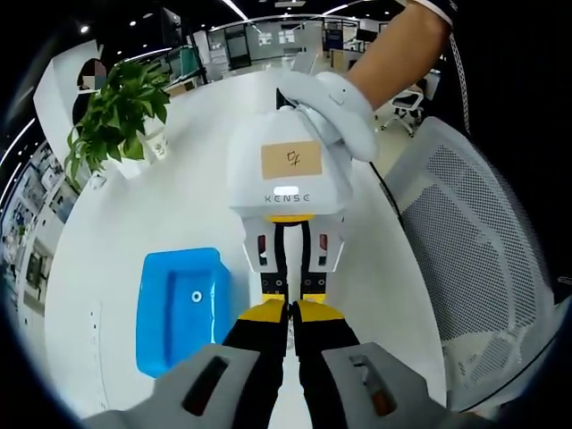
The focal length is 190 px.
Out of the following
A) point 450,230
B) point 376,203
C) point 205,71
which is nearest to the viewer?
point 450,230

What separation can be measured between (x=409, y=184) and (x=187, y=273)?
384 millimetres

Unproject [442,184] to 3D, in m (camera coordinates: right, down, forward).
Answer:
(0.237, -0.049, 0.220)

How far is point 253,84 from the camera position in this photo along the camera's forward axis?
876 millimetres

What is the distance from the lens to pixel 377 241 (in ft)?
0.82

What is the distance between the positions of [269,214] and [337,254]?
8.9 centimetres

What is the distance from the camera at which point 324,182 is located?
0.254 feet

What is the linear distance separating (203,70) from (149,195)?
4.839 ft

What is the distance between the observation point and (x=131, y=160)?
1.275 ft

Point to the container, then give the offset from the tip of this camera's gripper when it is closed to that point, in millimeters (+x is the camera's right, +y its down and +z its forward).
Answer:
(174, 309), offset (-166, 73, 90)

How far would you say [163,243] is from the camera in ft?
0.91

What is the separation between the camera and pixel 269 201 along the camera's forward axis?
0.257ft

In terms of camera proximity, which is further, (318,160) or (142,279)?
(142,279)

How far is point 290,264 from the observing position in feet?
0.80

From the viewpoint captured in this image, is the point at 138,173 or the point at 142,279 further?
the point at 138,173

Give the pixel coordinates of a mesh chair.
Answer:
[474, 268]

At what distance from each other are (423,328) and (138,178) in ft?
2.36

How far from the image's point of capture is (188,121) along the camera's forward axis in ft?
2.02

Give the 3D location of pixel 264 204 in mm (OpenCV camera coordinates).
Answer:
(-11, -5, 79)
